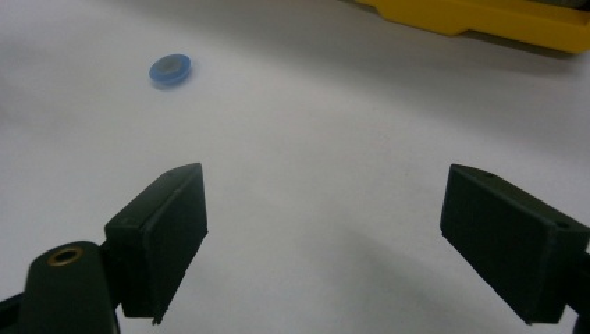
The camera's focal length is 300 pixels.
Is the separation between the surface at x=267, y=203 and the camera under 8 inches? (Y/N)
Y
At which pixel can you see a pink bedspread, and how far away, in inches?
No pink bedspread in view, so I can't say.
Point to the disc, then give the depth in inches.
x=170, y=70, 8.3 inches
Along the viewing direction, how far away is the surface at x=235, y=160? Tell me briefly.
Roughly 6.7 inches from the viewpoint.
